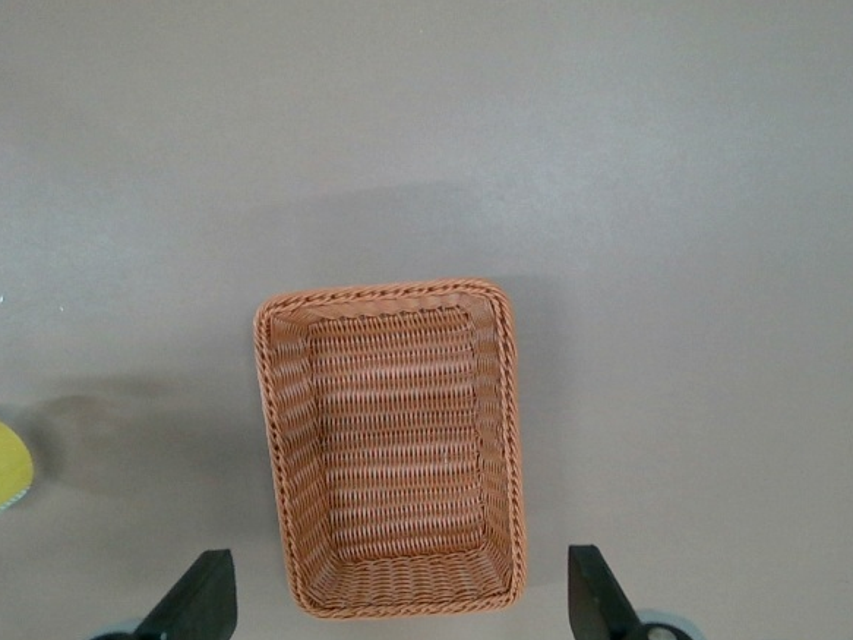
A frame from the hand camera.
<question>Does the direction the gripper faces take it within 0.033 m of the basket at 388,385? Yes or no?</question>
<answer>no</answer>
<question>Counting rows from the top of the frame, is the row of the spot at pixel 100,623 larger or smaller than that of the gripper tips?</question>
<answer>larger</answer>
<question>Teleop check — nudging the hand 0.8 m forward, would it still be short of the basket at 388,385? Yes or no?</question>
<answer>no</answer>
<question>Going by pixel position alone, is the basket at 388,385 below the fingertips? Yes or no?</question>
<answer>no</answer>
